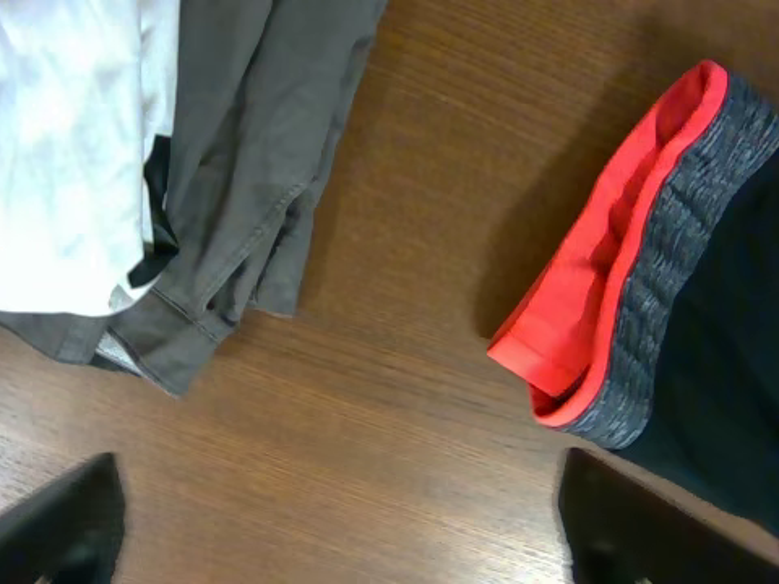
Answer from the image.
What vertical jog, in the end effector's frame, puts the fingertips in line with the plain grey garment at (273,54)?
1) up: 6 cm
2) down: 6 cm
1
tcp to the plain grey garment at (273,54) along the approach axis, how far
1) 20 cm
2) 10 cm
1
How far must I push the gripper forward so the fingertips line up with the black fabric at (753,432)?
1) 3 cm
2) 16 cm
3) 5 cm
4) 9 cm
2
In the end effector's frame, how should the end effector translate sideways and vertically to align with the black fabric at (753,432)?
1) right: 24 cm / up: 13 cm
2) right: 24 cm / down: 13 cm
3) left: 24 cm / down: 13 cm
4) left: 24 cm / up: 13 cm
2
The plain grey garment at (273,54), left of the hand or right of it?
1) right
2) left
2
